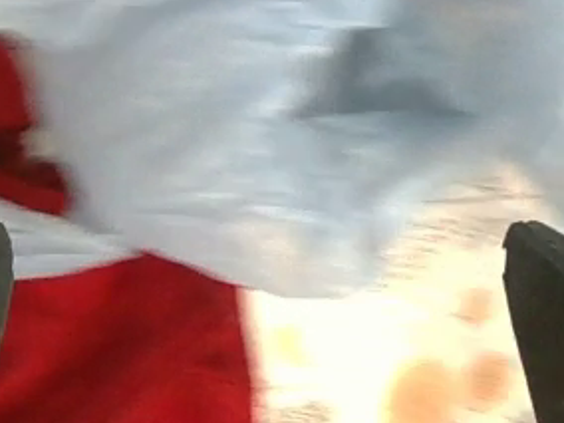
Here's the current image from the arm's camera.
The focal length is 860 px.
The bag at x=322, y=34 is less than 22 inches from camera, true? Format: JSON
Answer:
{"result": true}
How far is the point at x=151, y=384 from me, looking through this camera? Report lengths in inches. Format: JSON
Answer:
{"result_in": 12.6}
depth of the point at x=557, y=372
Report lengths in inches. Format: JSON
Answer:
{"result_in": 5.0}
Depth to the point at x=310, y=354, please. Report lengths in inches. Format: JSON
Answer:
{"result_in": 14.6}
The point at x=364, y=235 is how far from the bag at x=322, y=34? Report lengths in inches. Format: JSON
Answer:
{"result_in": 2.3}
